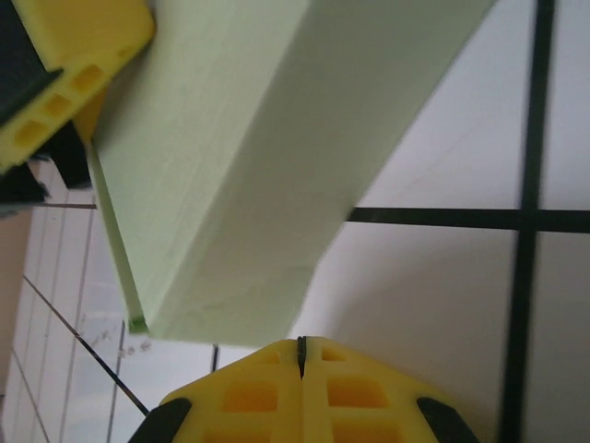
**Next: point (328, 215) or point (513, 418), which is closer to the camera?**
point (513, 418)

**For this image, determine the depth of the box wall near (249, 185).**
7.9cm

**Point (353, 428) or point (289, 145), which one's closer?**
point (353, 428)

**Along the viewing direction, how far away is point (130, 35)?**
10.4cm

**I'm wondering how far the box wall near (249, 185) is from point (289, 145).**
1.2cm

